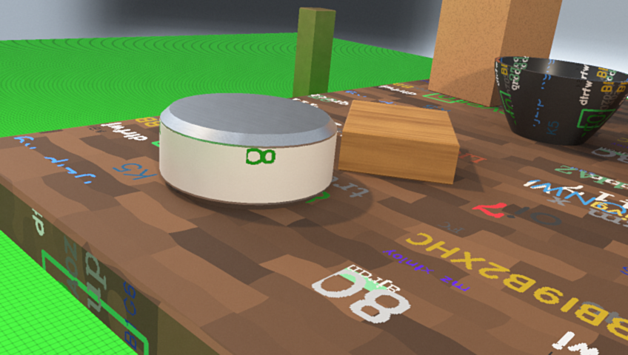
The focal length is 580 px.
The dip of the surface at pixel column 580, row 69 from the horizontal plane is 81°.
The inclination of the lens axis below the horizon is 20°.
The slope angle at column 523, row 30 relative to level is 90°.
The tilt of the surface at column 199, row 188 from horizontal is 90°.
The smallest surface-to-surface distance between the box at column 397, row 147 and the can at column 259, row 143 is 11 mm.
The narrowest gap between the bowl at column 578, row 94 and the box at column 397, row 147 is 61 mm.
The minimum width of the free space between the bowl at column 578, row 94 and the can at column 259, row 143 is 166 mm.
